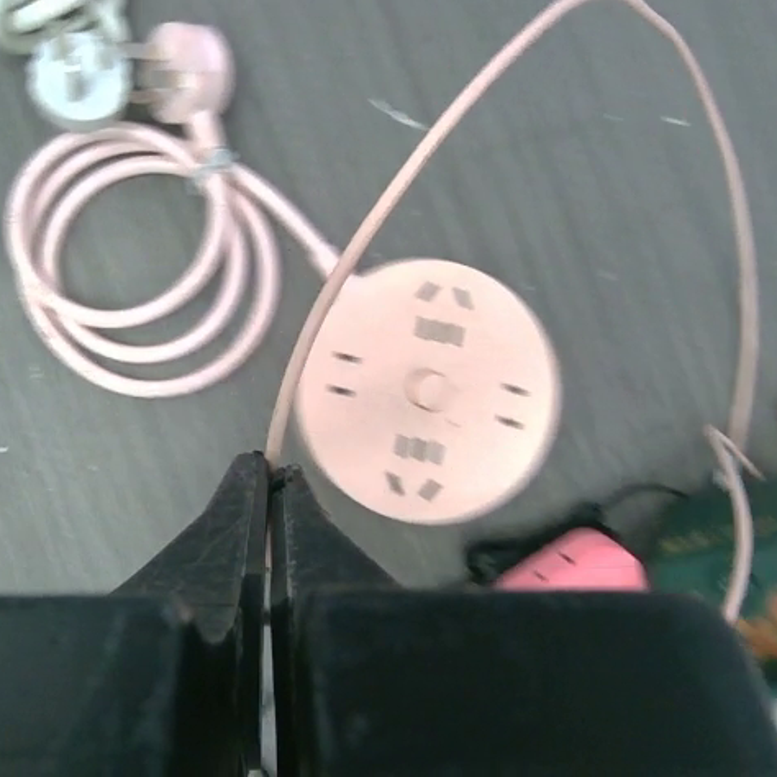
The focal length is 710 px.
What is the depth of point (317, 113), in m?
0.298
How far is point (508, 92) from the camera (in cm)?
30.4
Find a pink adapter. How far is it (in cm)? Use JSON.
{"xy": [581, 563], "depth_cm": 26.7}
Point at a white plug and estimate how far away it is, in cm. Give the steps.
Location: (77, 68)
Edges: (28, 81), (130, 81)
Apparent size = 130 - 28 = 102 px
Actual size ≈ 3.5 cm
Depth = focal length * actual size / apparent size = 710 * 3.5 / 102 = 24.4 cm
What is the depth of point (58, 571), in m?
0.285
